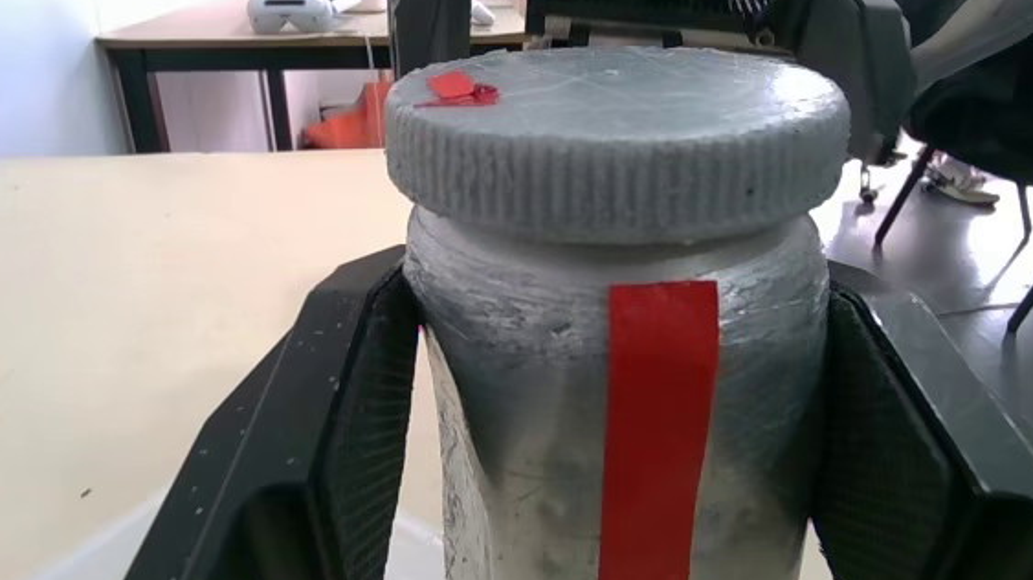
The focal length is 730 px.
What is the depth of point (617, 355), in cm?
6.6
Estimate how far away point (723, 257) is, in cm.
6.8
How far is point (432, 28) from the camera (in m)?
0.148
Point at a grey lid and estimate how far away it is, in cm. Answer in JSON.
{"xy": [602, 144], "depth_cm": 6.2}
